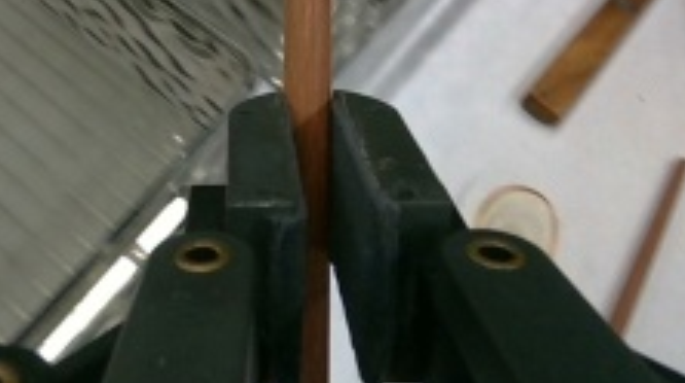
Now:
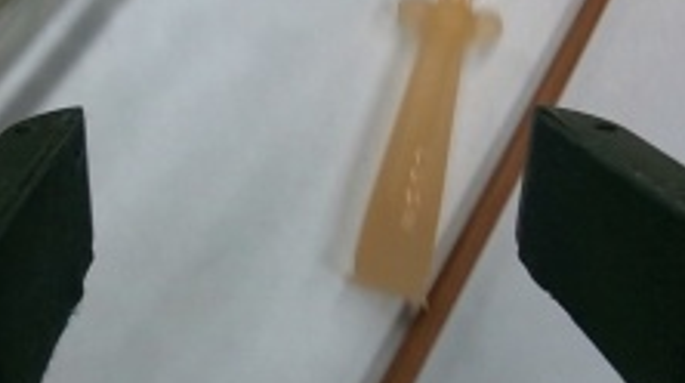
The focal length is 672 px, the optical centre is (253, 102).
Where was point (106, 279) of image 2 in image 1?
out of view
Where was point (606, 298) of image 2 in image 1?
on the gripper
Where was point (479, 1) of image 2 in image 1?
hidden
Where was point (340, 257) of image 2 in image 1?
out of view
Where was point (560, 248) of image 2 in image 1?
on the gripper
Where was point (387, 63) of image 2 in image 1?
out of view
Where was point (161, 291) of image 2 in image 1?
out of view
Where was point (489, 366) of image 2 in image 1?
out of view
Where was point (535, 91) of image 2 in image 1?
out of view
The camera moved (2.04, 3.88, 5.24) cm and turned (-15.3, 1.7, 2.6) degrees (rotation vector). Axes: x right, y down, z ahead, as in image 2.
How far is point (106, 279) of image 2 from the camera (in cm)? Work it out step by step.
Match in image 1: out of view, so can't triangulate
Depth by eye: about 17.1 cm
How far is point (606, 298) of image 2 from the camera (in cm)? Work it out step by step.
Match in image 1: it moves with the camera, so can't triangulate
Depth by eye: about 8.2 cm
